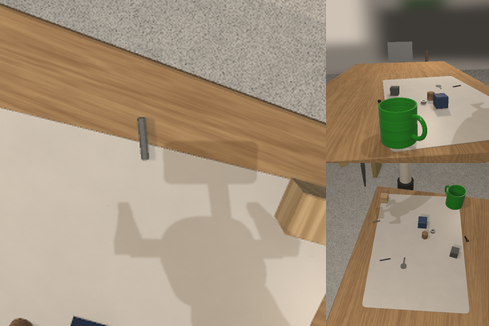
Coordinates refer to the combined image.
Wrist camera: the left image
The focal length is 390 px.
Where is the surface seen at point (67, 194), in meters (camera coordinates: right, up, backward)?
(-0.087, -0.029, -0.345)

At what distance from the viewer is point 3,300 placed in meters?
0.38

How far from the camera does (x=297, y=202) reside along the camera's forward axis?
307 millimetres

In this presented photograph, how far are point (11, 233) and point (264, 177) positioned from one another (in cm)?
23.8

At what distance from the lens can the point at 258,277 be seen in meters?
0.36

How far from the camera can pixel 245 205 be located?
1.128 feet

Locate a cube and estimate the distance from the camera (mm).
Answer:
[312,212], 304 mm

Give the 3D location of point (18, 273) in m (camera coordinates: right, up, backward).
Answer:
(-0.144, -0.110, -0.371)

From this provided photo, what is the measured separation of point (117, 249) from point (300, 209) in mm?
165

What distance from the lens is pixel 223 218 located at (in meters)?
0.35

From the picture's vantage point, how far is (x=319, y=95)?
3.651 feet

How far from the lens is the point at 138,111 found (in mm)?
322

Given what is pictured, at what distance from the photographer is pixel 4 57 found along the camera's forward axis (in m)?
0.31
